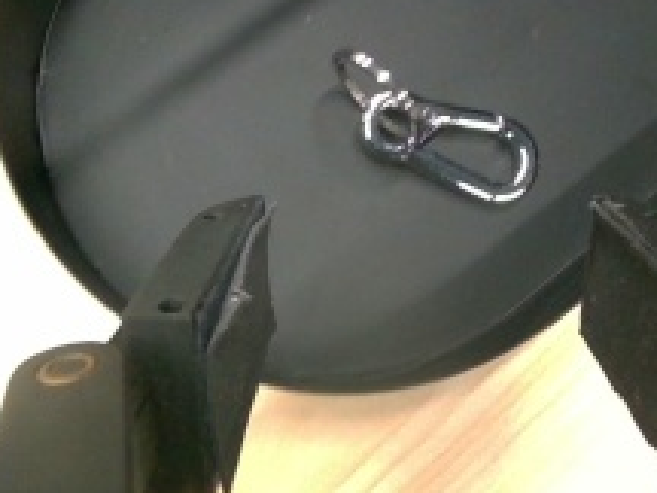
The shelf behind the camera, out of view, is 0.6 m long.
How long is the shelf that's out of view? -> 0.6 m
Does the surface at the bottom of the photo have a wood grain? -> Yes, it does.
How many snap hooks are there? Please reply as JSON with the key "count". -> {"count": 1}
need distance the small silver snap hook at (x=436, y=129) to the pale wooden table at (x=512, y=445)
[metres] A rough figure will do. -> 0.08 meters
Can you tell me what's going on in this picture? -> Two black gripper fingers are held over a dark, round-edged tray with a shiny metal snap hook in it, on a pale wooden surface.
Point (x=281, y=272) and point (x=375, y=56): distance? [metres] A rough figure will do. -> 0.06 meters
